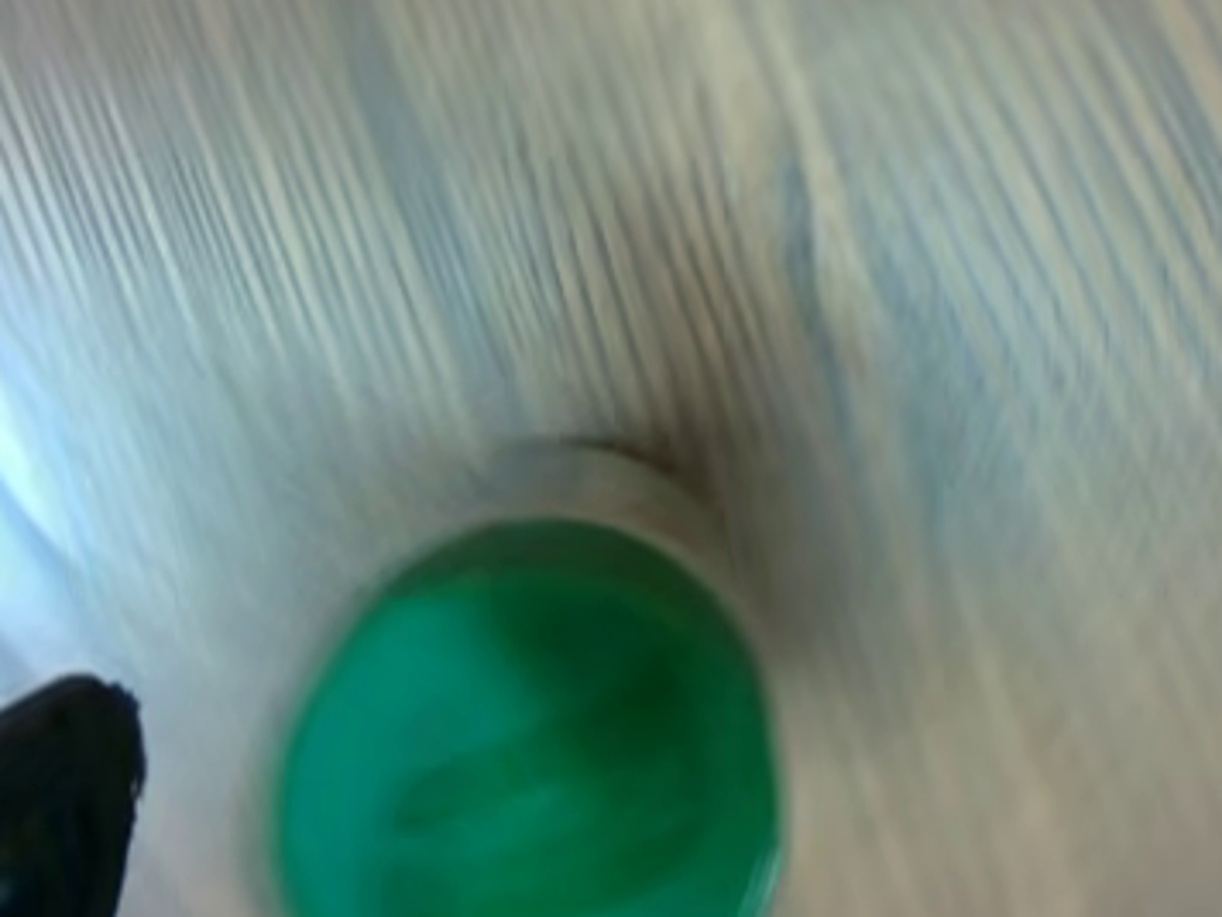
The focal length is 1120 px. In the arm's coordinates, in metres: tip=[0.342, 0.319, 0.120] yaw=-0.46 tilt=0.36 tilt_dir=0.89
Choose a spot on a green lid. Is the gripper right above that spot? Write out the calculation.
Green lid: pixel (499, 661)
Where the gripper would land: (664, 458)
Gap right in the image ≈ -0.022 m
Gap up in the image ≈ -0.009 m
Image right, in the arm's axes = (cos(yaw), sin(yaw)) = (cos(-0.46), sin(-0.46)) = (0.896, -0.444)
Image up, in the arm's axes = (-sin(yaw), cos(yaw)) = (0.444, 0.896)
Move = gap right × image right + gap up × image up = -0.022 × (0.896, -0.444) + (-0.009) × (0.444, 0.896) = (-0.024, 0.002) m
Target = tip + move = (0.342, 0.319) + (-0.024, 0.002) = (0.318, 0.321) m
Distance to move = √((-0.024)² + 0.002²) = 0.024 m
Lined up (within 0.02 m)? 0.024 ≥ 0.02, so no
